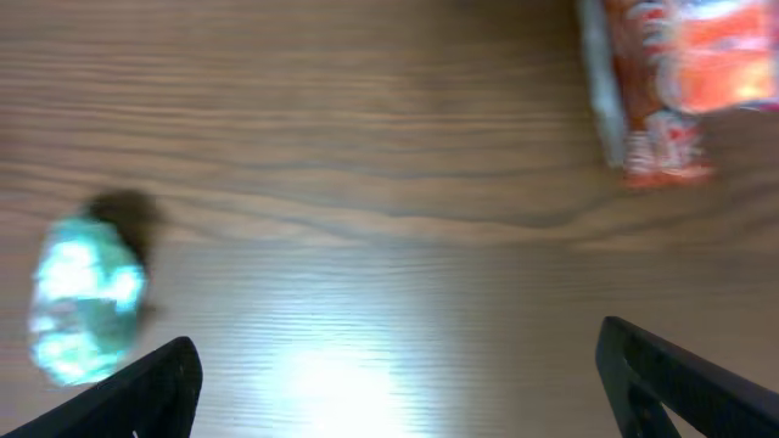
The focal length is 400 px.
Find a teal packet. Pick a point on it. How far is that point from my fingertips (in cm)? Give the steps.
Where the fingertips would meet: pixel (385, 362), depth ~ 9.5 cm
Teal packet: pixel (84, 303), depth ~ 24.9 cm
Ahead = object depth - fingertip depth = 24.9 - 9.5 = 15.4 cm
Right of the fingertips ~ -19.2 cm
Down from the fingertips ~ 2.0 cm
Total distance = sqrt(ahead**2 + right**2 + down**2) = sqrt(15.4**2 + (-19.2)**2 + 2.0**2) = 24.7 cm
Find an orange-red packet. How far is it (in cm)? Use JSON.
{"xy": [676, 73], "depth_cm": 21.6}
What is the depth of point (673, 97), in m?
0.214
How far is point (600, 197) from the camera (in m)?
0.262
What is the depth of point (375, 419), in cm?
28.6
